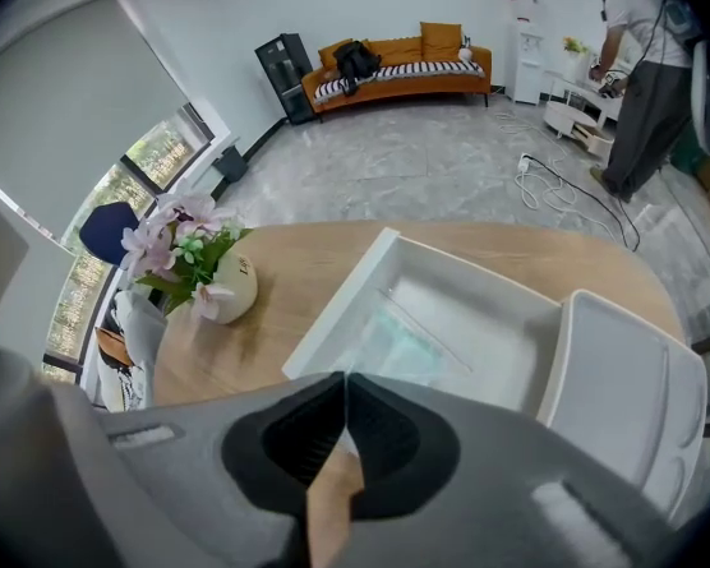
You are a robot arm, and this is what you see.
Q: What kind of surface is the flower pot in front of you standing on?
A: A light wood-look tabletop
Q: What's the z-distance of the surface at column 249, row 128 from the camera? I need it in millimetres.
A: Somewhere near 1752 millimetres.
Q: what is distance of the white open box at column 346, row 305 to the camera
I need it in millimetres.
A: Maybe 170 millimetres.
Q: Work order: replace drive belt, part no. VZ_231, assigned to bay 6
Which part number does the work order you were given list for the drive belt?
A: VZ_231
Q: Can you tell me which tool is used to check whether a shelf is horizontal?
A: A spirit level
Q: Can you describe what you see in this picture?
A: A gripper reaches over a table holding an open white box and a pot of pink flowers, with an orange sofa and a person standing in the room beyond.
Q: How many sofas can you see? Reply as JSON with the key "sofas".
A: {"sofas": 1}
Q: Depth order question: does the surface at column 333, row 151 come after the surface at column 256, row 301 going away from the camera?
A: yes
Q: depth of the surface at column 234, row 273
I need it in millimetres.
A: Maybe 253 millimetres.
